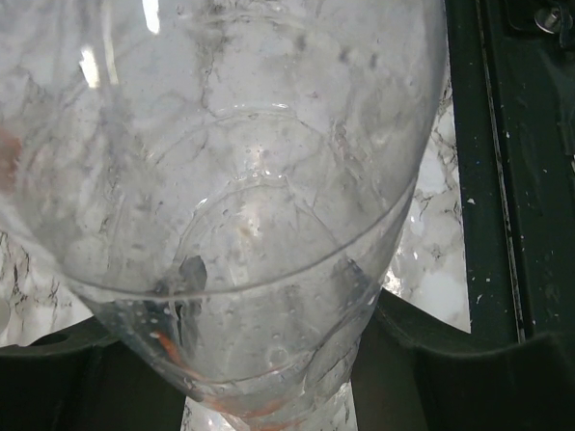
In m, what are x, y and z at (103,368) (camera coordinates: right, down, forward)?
(-0.033, 0.028, 0.067)

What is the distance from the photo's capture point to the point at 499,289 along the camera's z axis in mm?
247

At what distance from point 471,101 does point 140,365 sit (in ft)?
1.012

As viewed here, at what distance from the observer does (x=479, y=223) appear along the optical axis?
0.868 ft

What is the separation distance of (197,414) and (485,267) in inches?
8.16

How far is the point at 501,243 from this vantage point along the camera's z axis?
0.852 feet

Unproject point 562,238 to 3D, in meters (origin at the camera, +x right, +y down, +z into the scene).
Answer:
(0.188, 0.016, 0.255)

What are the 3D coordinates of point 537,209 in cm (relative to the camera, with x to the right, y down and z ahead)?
(17.7, -0.4, 26.4)

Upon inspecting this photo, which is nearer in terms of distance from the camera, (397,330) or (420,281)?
(397,330)

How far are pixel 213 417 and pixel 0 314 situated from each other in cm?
15.1

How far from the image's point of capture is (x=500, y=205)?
270mm

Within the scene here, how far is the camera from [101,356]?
0.066 metres

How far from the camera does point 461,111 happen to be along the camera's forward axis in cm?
29.7

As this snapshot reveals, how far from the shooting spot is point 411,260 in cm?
25.1

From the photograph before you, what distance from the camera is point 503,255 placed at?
25.7 cm

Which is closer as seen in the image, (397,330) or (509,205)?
(397,330)

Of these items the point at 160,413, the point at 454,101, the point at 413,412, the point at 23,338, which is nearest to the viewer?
the point at 413,412

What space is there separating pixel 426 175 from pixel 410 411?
0.232 metres

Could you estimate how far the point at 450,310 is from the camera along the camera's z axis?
238 mm

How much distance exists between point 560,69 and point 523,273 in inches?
6.98

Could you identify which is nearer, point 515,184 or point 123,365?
point 123,365

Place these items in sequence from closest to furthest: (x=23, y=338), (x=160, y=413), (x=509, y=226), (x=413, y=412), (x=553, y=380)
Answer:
(x=553, y=380)
(x=413, y=412)
(x=160, y=413)
(x=23, y=338)
(x=509, y=226)

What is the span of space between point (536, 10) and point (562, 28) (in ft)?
0.090
